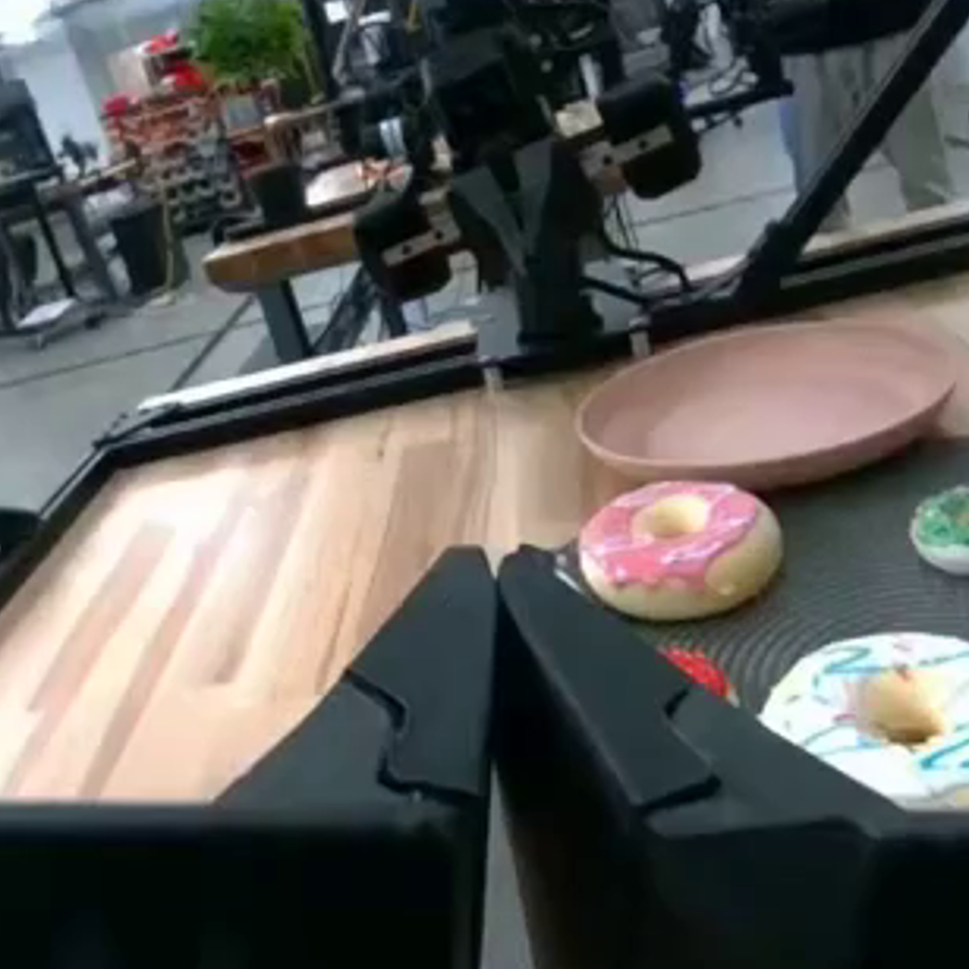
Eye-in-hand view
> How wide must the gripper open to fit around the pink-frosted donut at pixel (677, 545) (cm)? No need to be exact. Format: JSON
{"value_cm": 8}
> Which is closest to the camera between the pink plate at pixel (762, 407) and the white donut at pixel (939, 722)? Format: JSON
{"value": "white donut"}
